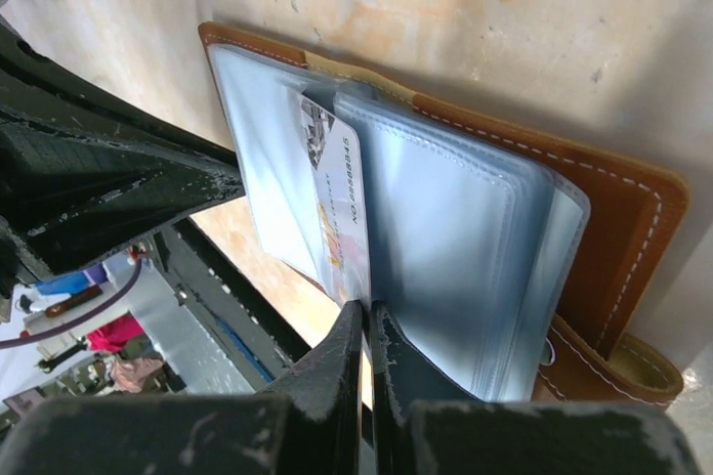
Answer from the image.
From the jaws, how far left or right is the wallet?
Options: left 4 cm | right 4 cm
right 4 cm
